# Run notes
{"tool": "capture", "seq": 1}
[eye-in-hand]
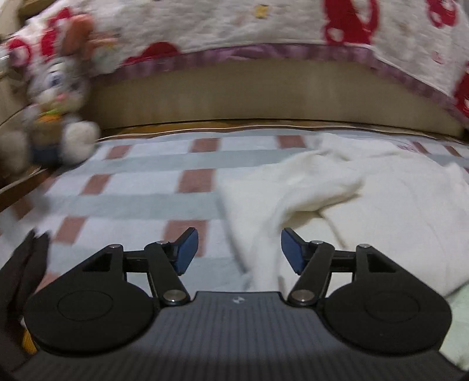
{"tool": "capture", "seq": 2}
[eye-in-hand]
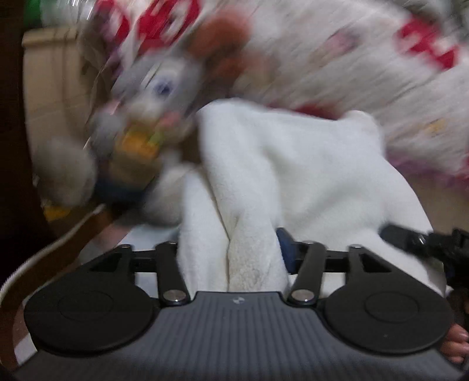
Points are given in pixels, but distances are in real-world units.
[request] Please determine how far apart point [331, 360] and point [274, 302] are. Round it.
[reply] 1 in
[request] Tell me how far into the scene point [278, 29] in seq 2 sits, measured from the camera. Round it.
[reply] 15 in
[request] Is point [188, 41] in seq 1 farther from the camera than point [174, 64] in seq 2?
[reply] Yes
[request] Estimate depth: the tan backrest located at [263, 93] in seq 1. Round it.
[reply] 22 in
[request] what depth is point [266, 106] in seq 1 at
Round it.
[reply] 23 in
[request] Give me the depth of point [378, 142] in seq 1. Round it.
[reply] 16 in
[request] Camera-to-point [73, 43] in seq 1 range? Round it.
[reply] 15 in
